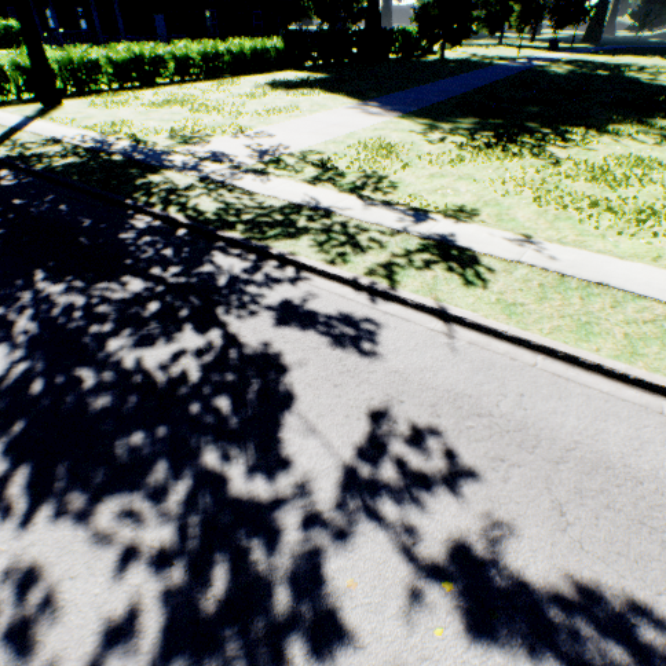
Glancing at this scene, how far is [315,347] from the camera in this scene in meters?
5.63

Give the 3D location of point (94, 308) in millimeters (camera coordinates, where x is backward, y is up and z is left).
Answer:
(-6262, 353, 3392)

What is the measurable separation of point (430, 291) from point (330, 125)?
12244 mm

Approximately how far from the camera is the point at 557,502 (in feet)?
12.8

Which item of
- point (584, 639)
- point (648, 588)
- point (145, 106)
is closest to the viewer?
point (584, 639)

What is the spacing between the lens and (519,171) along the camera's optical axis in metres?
12.0

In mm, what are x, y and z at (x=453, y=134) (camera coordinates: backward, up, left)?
(-15559, 7139, -4311)

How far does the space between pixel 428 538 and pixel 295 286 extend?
167 inches

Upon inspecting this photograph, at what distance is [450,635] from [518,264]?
227 inches

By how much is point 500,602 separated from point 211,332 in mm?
4322

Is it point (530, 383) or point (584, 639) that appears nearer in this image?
point (584, 639)

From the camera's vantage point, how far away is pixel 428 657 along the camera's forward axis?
2.98m

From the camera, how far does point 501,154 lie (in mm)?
13017

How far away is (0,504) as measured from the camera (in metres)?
3.83

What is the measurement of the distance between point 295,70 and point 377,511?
34203mm

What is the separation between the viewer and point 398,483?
4.04 metres

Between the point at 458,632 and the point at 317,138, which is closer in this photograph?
the point at 458,632

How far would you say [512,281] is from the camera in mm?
6843

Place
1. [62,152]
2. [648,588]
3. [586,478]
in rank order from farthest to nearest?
1. [62,152]
2. [586,478]
3. [648,588]

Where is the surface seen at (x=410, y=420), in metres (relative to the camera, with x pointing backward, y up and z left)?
(-4.66, -0.91, -0.82)

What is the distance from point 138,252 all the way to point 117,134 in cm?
977

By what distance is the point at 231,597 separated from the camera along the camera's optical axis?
325cm

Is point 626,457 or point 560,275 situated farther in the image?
point 560,275
